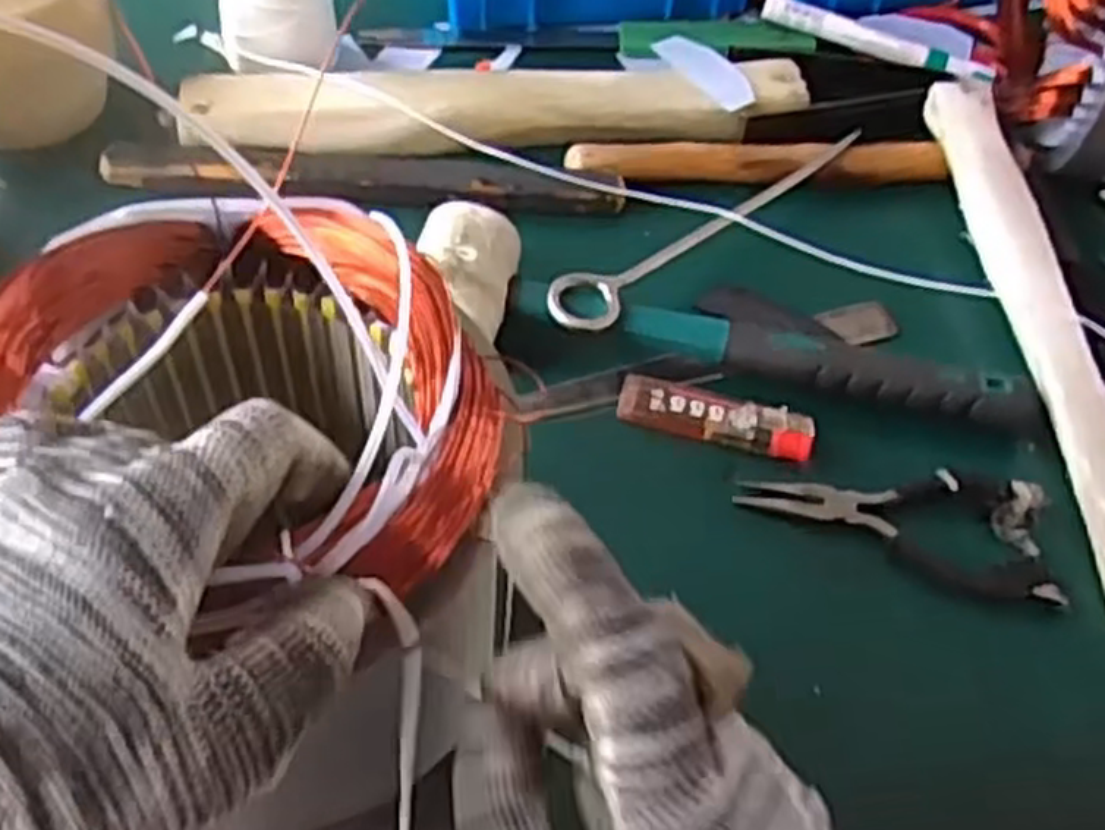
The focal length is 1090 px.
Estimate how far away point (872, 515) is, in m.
0.455
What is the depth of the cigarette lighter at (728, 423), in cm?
49.1
